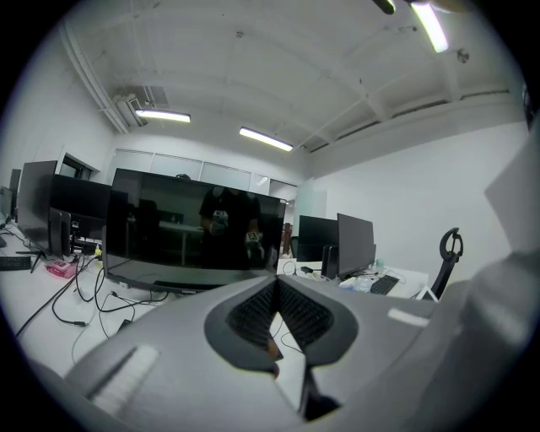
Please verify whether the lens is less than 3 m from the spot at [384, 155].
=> Yes.
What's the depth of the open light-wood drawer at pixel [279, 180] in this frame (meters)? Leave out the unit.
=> Not in this picture.
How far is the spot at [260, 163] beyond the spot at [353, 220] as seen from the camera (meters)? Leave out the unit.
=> 2.34
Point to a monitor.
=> [189, 232]
